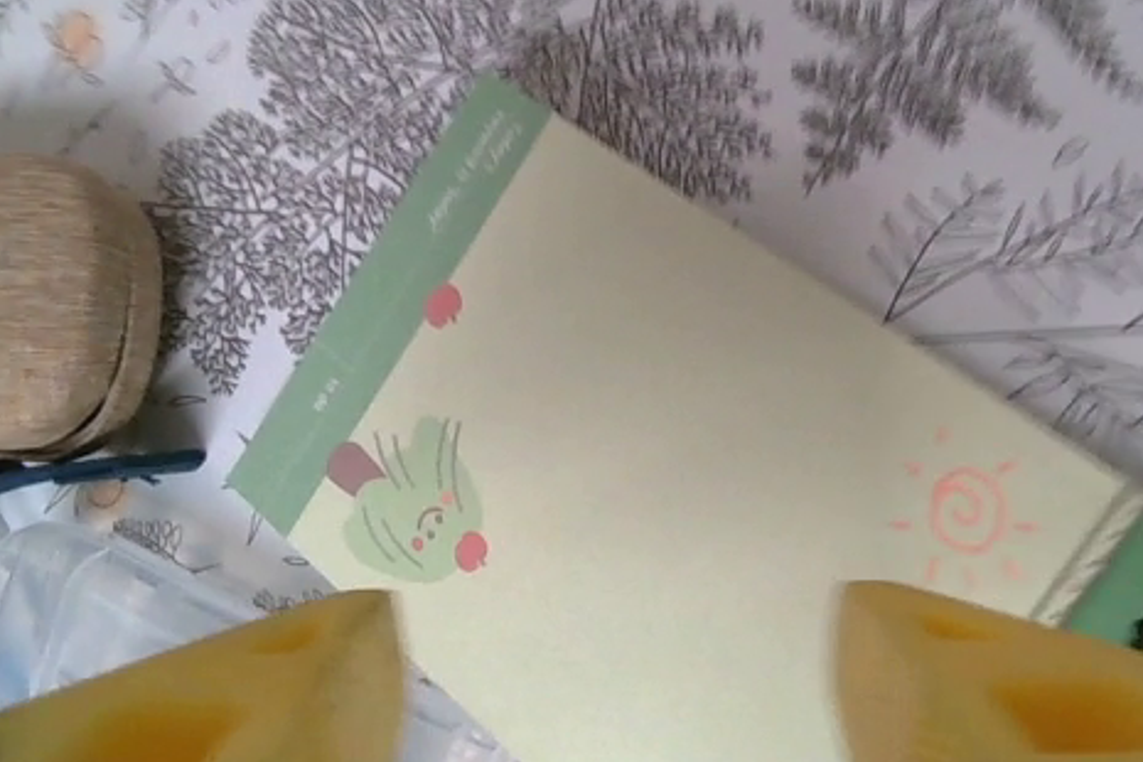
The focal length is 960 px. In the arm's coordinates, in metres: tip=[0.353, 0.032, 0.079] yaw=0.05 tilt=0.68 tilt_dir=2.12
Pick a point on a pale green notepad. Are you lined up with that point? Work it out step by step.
Pale green notepad: at (723, 463)
Going straight down, the gripper lands at: (752, 547)
Offset right in the picture ≈ -0.004 m
Offset up in the picture ≈ 0.012 m
Picture right, in the arm's axes = (cos(yaw), sin(yaw)) = (cos(0.05), sin(0.05)) = (0.999, 0.050)
Picture up, in the arm's axes = (-sin(yaw), cos(yaw)) = (-0.050, 0.999)
Move = offset right × picture right + offset up × picture up = -0.004 × (0.999, 0.050) + 0.012 × (-0.050, 0.999) = (-0.005, 0.012) m
Target = tip + move = (0.353, 0.032) + (-0.005, 0.012) = (0.348, 0.044) m
Length of the move = √((-0.005)² + 0.012²) = 0.013 m
Lined up (within 0.02 m)? 0.013 < 0.02, so yes
